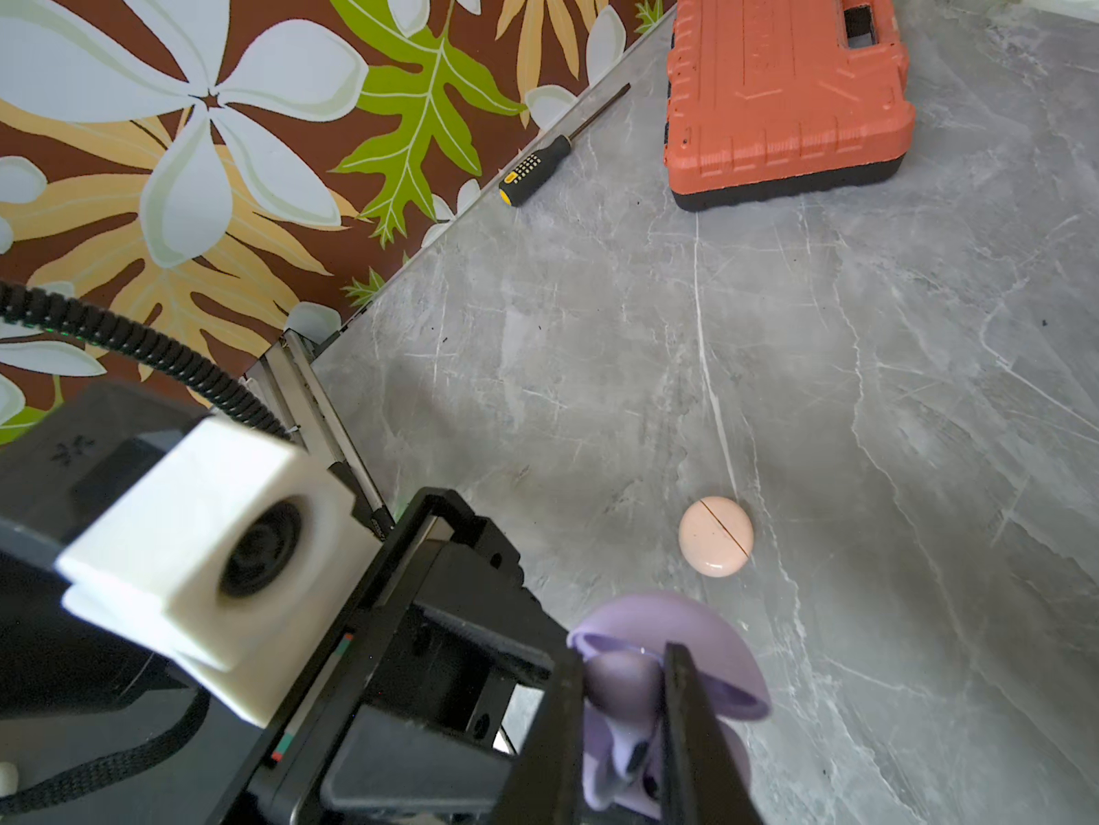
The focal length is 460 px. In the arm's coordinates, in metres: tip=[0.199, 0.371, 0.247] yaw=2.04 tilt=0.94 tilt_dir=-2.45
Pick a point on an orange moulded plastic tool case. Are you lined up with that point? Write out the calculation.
Orange moulded plastic tool case: pixel (791, 115)
Going straight down, the gripper lands at: (615, 675)
Error right in the image ≈ 0.093 m
Error up in the image ≈ 0.365 m
Image right, in the arm's axes = (cos(yaw), sin(yaw)) = (cos(2.04), sin(2.04)) = (-0.452, 0.892)
Image up, in the arm's axes = (-sin(yaw), cos(yaw)) = (-0.892, -0.452)
Move = error right × image right + error up × image up = 0.093 × (-0.452, 0.892) + 0.365 × (-0.892, -0.452) = (-0.368, -0.082) m
New position = tip + move = (0.199, 0.371) + (-0.368, -0.082) = (-0.169, 0.289) m
Distance to move = √((-0.368)² + (-0.082)²) = 0.377 m
Lined up (within 0.02 m)? 0.377 ≥ 0.02, so no
